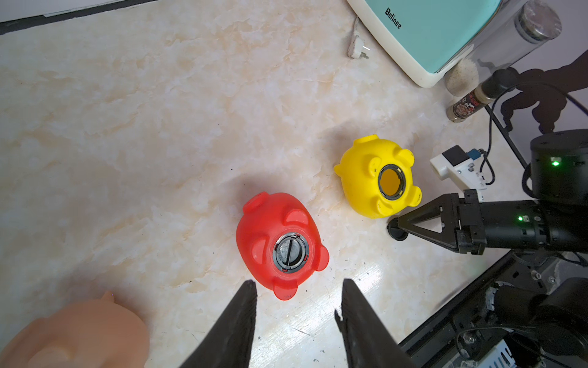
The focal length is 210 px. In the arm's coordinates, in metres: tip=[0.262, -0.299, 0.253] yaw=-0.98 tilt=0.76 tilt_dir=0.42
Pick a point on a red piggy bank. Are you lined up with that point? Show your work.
Red piggy bank: pixel (282, 251)
Spot straight below the gripper: (275, 261)
Offset right in the image ≈ 0.009 m
Offset up in the image ≈ 0.010 m
Image right, in the arm's axes = (cos(yaw), sin(yaw)) = (cos(-0.98), sin(-0.98)) = (0.557, -0.830)
Image up, in the arm's axes = (-sin(yaw), cos(yaw)) = (0.830, 0.557)
Move = offset right · image right + offset up · image up = 0.009 · (0.557, -0.830) + 0.010 · (0.830, 0.557) = (0.013, -0.002) m
Goal = tip + move = (0.262, -0.299) + (0.013, -0.002) = (0.275, -0.301) m
Distance to move = √(0.013² + (-0.002)²) = 0.013 m
Lined up (within 0.02 m)? 0.013 < 0.02, so yes
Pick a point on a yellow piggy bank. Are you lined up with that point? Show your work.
Yellow piggy bank: pixel (372, 170)
Spot straight below the gripper: (275, 261)
Offset right in the image ≈ 0.123 m
Offset up in the image ≈ 0.102 m
Image right, in the arm's axes = (cos(yaw), sin(yaw)) = (cos(-0.98), sin(-0.98)) = (0.557, -0.830)
Image up, in the arm's axes = (-sin(yaw), cos(yaw)) = (0.830, 0.557)
Move = offset right · image right + offset up · image up = 0.123 · (0.557, -0.830) + 0.102 · (0.830, 0.557) = (0.153, -0.045) m
Goal = tip + move = (0.262, -0.299) + (0.153, -0.045) = (0.415, -0.344) m
Distance to move = √(0.153² + (-0.045)²) = 0.159 m
Lined up (within 0.02 m)? 0.159 ≥ 0.02, so no
